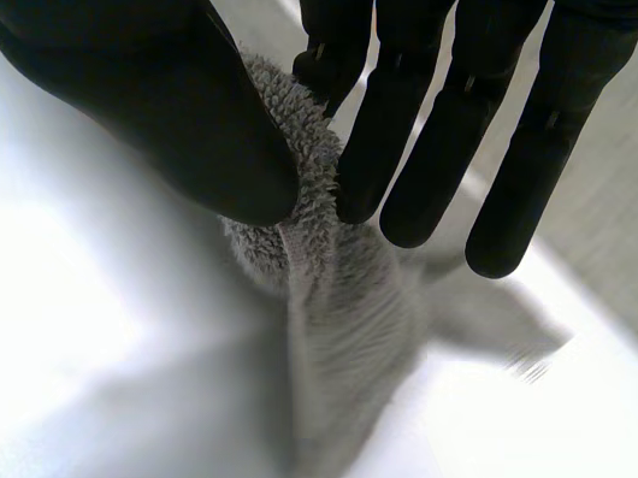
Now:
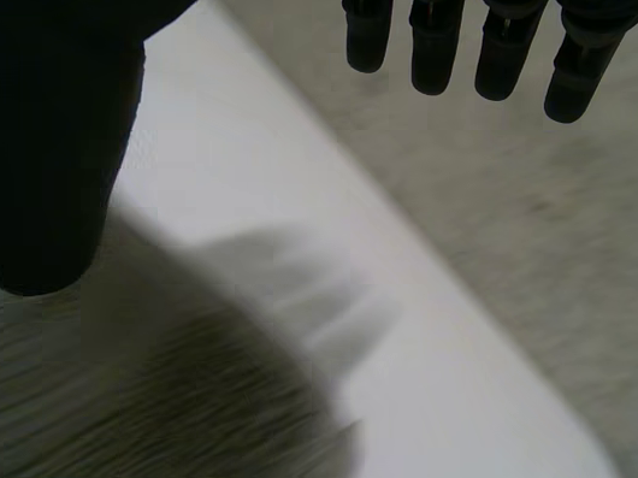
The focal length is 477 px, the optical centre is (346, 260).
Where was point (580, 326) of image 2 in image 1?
out of view
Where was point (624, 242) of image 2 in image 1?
out of view
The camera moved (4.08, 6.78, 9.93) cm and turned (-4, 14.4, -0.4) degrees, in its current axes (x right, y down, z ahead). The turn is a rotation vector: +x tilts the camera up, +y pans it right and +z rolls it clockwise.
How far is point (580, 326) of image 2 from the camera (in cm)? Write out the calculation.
In image 1: out of view, so can't triangulate
Estimated depth: about 45.7 cm
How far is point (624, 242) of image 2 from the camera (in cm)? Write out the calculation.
In image 1: out of view, so can't triangulate
Estimated depth: about 42.5 cm
